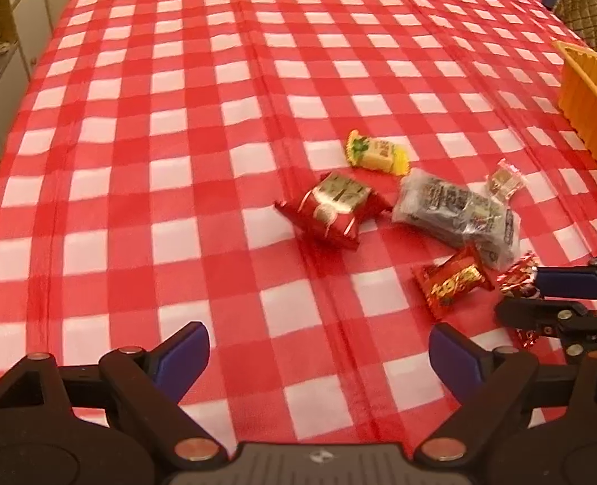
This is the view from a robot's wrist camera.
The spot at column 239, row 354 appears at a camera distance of 21 cm.
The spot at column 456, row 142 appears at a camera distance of 32 cm.
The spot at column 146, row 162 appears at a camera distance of 28 cm.
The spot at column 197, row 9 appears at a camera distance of 41 cm.
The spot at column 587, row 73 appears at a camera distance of 37 cm.
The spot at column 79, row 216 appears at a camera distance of 24 cm.
